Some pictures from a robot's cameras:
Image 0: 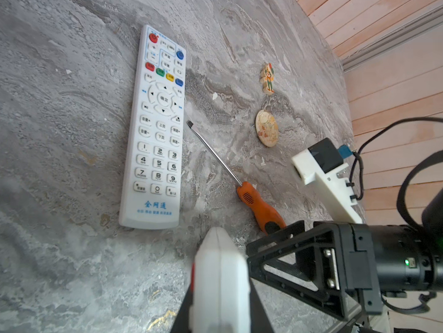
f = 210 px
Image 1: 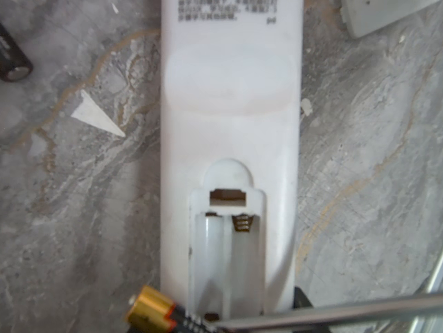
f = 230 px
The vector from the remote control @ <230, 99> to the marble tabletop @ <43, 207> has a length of 7.7 cm.
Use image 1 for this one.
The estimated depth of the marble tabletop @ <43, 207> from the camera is 8.6 cm.
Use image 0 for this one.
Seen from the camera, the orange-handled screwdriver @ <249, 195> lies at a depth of 26.2 cm.
